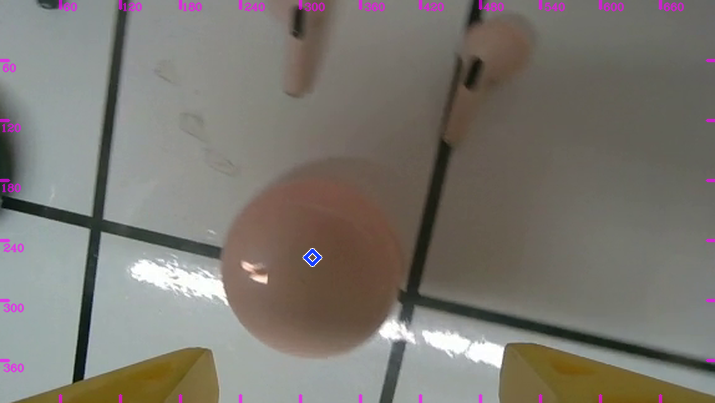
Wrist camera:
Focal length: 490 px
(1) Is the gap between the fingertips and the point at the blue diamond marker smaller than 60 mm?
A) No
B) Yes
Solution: B
